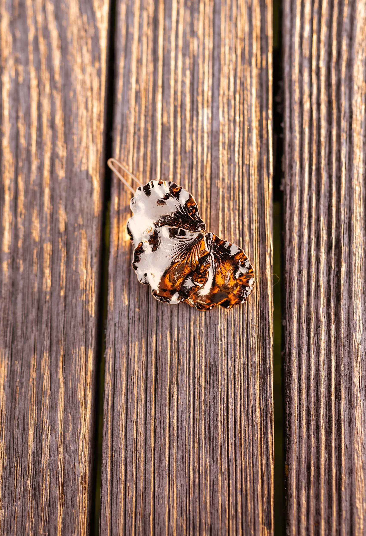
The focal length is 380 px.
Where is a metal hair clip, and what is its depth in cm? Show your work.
Position in the image: (182, 249)
Edge pixels: (108, 161), (232, 305)
Apparent size = √((232 − 108)² + (305 − 161)²) = 190 px
Actual size ≈ 7.4 cm
Distance = focal length × actual size ÷ apparent size = 380 × 7.4 ÷ 190 = 14.8 cm
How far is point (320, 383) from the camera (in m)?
0.146
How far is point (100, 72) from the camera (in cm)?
16.3
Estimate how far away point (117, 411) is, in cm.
14.7
